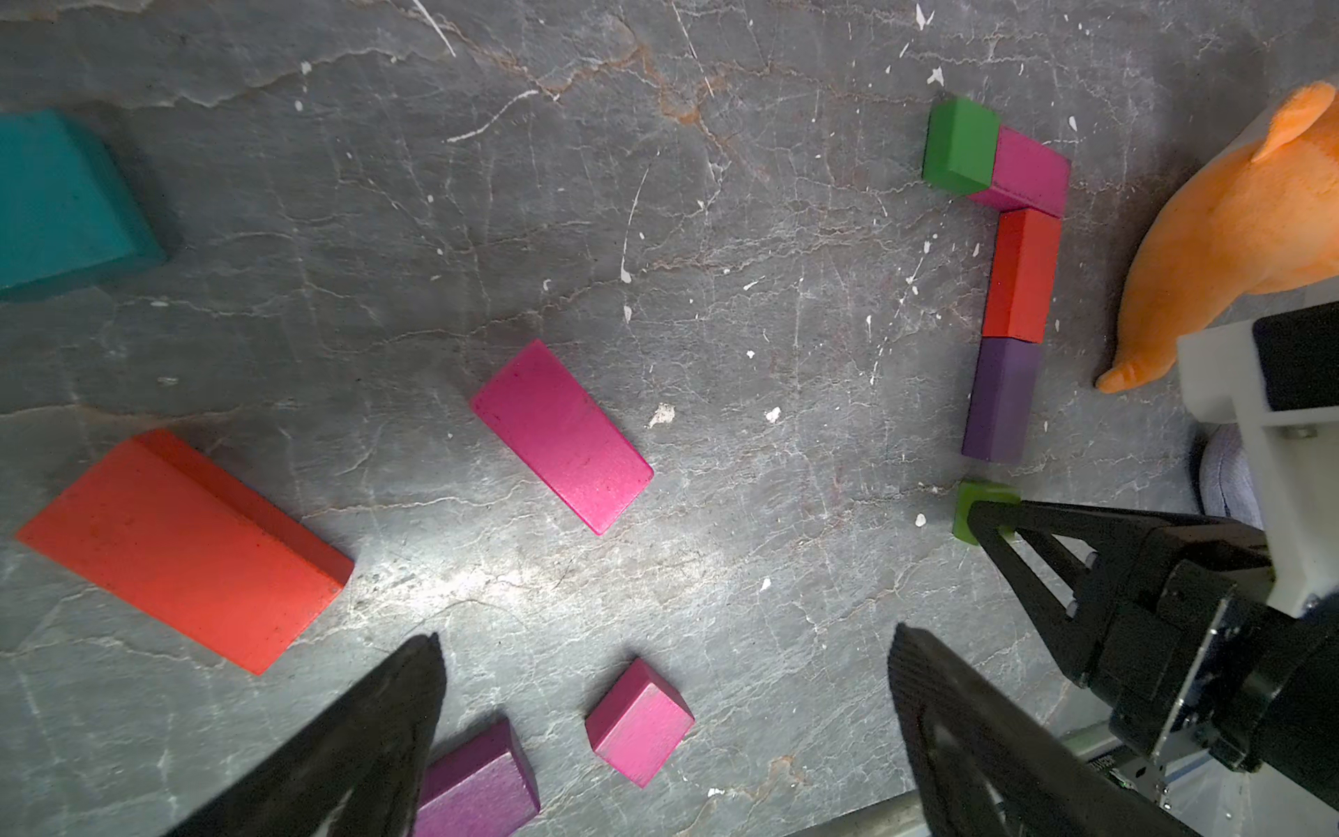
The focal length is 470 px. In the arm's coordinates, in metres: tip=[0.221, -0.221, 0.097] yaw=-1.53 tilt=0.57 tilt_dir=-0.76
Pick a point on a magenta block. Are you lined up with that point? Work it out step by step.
Magenta block: at (537, 408)
Spot straight below the gripper: (572, 531)
Error right in the picture ≈ -0.014 m
Error up in the picture ≈ 0.044 m
Picture right, in the arm's axes = (cos(yaw), sin(yaw)) = (cos(-1.53), sin(-1.53)) = (0.041, -0.999)
Picture up, in the arm's axes = (-sin(yaw), cos(yaw)) = (0.999, 0.041)
Move = error right * picture right + error up * picture up = -0.014 * (0.041, -0.999) + 0.044 * (0.999, 0.041) = (0.043, 0.016) m
New position = tip + move = (0.221, -0.221) + (0.043, 0.016) = (0.264, -0.205) m
Distance to move = sqrt(0.043^2 + 0.016^2) = 0.046 m
Lined up (within 0.02 m)? 0.046 >= 0.02, so no
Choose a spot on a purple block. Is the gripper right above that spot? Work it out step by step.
Purple block: at (1006, 358)
Spot straight below the gripper: (572, 531)
Error right in the picture ≈ 0.217 m
Error up in the picture ≈ 0.057 m
Picture right, in the arm's axes = (cos(yaw), sin(yaw)) = (cos(-1.53), sin(-1.53)) = (0.041, -0.999)
Picture up, in the arm's axes = (-sin(yaw), cos(yaw)) = (0.999, 0.041)
Move = error right * picture right + error up * picture up = 0.217 * (0.041, -0.999) + 0.057 * (0.999, 0.041) = (0.066, -0.214) m
New position = tip + move = (0.221, -0.221) + (0.066, -0.214) = (0.287, -0.435) m
Distance to move = sqrt(0.066^2 + (-0.214)^2) = 0.224 m
Lined up (within 0.02 m)? 0.224 >= 0.02, so no
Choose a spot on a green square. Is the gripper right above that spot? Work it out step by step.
Green square: at (964, 126)
Spot straight below the gripper: (572, 531)
Error right in the picture ≈ 0.171 m
Error up in the picture ≈ 0.153 m
Picture right, in the arm's axes = (cos(yaw), sin(yaw)) = (cos(-1.53), sin(-1.53)) = (0.041, -0.999)
Picture up, in the arm's axes = (-sin(yaw), cos(yaw)) = (0.999, 0.041)
Move = error right * picture right + error up * picture up = 0.171 * (0.041, -0.999) + 0.153 * (0.999, 0.041) = (0.160, -0.165) m
New position = tip + move = (0.221, -0.221) + (0.160, -0.165) = (0.381, -0.386) m
Distance to move = sqrt(0.160^2 + (-0.165)^2) = 0.230 m
Lined up (within 0.02 m)? 0.230 >= 0.02, so no
